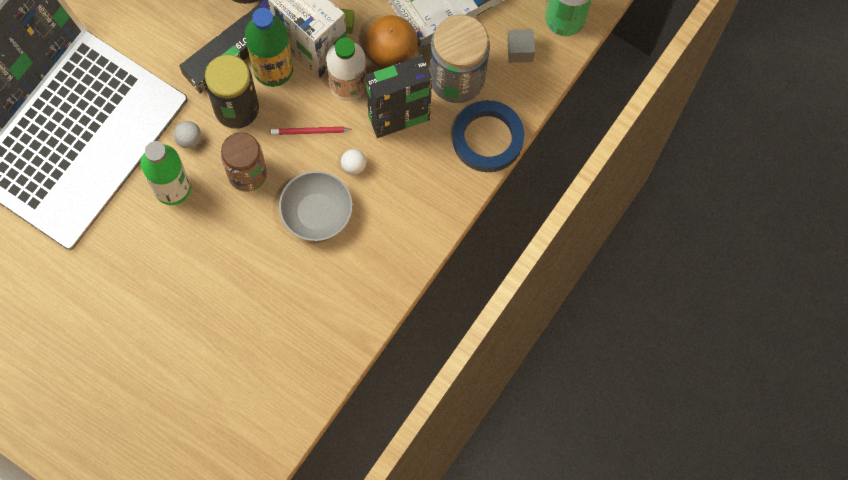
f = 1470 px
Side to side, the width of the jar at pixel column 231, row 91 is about 0.07 m.
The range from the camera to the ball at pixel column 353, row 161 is 2.27 m.
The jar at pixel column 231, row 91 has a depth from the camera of 2.19 m.
